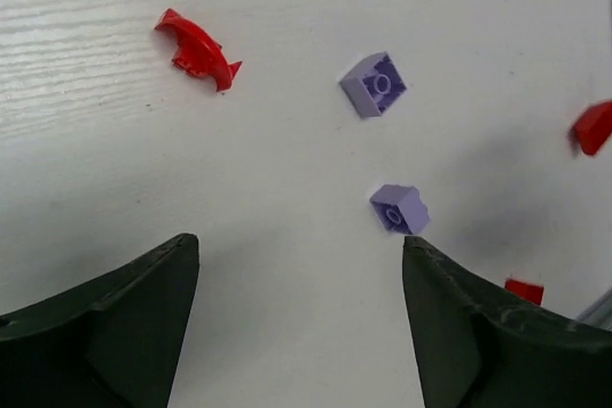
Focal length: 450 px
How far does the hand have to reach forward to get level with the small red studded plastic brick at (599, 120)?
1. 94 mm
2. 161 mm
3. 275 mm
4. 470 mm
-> 3.
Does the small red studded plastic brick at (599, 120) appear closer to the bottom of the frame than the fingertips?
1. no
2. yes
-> 1.
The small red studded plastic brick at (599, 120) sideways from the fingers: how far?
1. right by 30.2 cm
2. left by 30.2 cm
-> 1.
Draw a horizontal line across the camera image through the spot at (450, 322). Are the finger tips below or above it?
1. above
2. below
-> 1.
